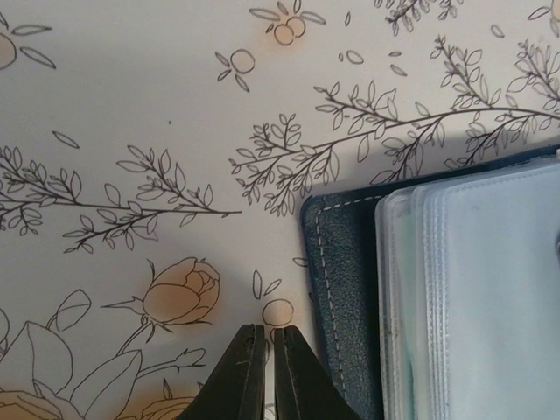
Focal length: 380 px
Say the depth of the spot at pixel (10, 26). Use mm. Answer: 73 mm.
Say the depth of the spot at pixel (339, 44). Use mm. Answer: 98 mm.
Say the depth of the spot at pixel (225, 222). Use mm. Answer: 94 mm.
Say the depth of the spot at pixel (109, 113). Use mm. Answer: 81 mm.
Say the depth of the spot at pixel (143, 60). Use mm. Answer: 82 mm.
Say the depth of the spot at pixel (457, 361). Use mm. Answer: 102 mm.
